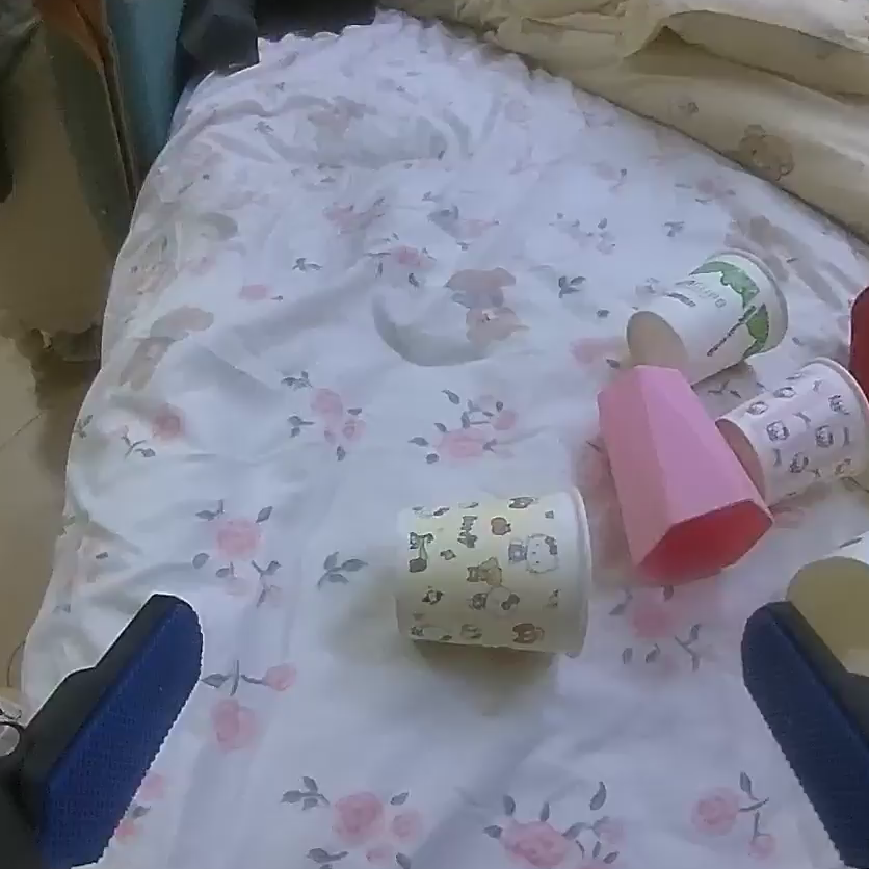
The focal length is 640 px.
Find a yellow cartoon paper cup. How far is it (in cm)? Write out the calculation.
Pixel: (493, 581)
Edge pixels: (400, 564), (589, 572)
Size in the image = √((589 - 400)² + (572 - 564)²) = 189 px
Actual size ≈ 6.8 cm
Distance = focal length × actual size / size in the image = 640 × 6.8 / 189 = 23.0 cm
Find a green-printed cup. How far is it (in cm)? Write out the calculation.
Pixel: (711, 316)
Edge pixels: (684, 277), (726, 368)
Size in the image = √((726 - 684)² + (368 - 277)²) = 100 px
Actual size ≈ 5.7 cm
Distance = focal length × actual size / size in the image = 640 × 5.7 / 100 = 36.5 cm
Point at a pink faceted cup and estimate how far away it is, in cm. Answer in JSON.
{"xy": [675, 472], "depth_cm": 26.7}
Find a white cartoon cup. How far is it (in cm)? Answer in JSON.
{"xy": [805, 430], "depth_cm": 28.9}
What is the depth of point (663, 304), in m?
0.341
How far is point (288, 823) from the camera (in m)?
0.195
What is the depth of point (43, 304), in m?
0.814
